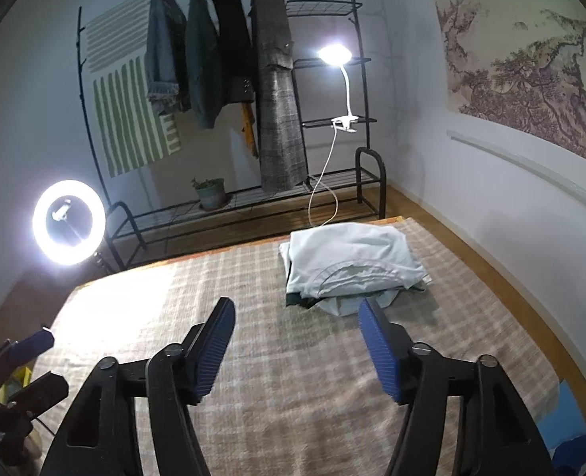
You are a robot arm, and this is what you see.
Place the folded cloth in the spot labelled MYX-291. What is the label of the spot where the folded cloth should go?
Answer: The folded cloth should go in the spot labelled MYX-291.
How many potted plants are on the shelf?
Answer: There is one potted plant on the shelf.
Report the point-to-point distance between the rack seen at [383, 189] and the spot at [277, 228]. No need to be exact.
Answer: About 62 centimeters, straight-line.
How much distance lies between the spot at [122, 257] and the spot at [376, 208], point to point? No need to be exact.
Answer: It's about 161 centimeters.
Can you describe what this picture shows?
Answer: A robot's black grippers reach over a bed with a checked cover and a crumpled pale cloth on it, with a black metal rack holding clothes behind and two bright lamps switched on.
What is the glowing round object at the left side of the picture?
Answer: It is a ring light that is switched on.
